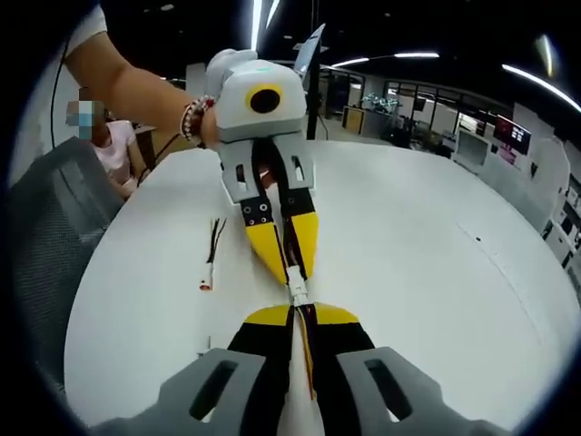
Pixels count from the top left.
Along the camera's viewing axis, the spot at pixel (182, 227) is 20.7 centimetres out.
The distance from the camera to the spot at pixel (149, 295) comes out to 12.8 centimetres.
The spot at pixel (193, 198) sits 26.1 centimetres from the camera.
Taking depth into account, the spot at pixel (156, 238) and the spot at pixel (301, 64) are 62.4 centimetres apart.
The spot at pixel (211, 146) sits 19.4 centimetres from the camera.
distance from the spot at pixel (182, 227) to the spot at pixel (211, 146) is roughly 10.4 centimetres
